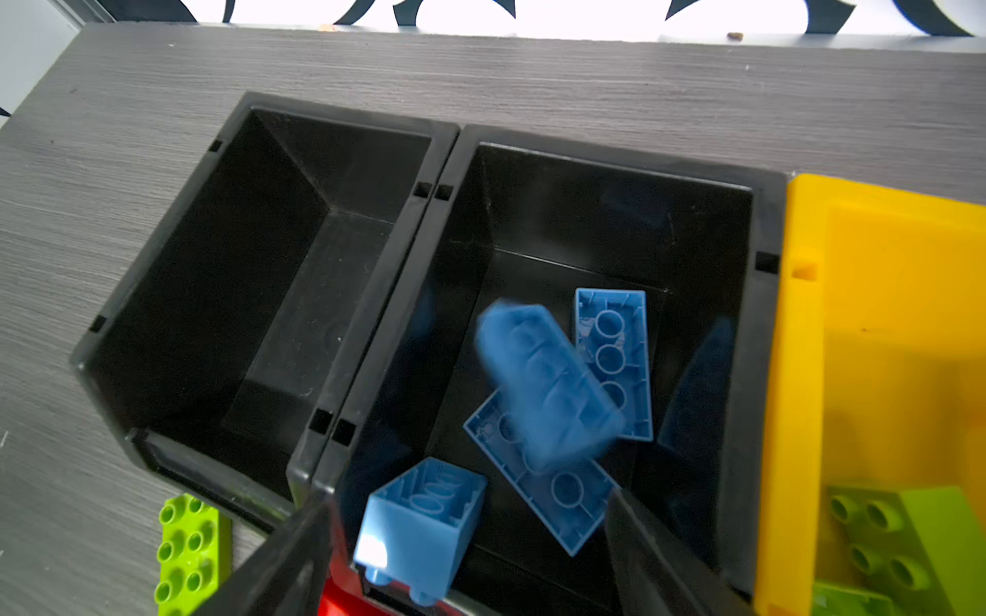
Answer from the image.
Should the photographer's focus distance for the blue rectangular studded plastic brick located at (422, 512) be set nearer or farther compared with that for the lime green lego located at (196, 542)? nearer
Imagine a barrier running down the right edge of the frame. Which would be nearer to it sideways, the lime green lego located at (196, 542) or the blue rectangular studded plastic brick located at (422, 512)? the blue rectangular studded plastic brick
If x increases rightward in the image, is the image x of the blue rectangular studded plastic brick located at (422, 512) minus the image x of the lime green lego located at (196, 542) positive or negative? positive
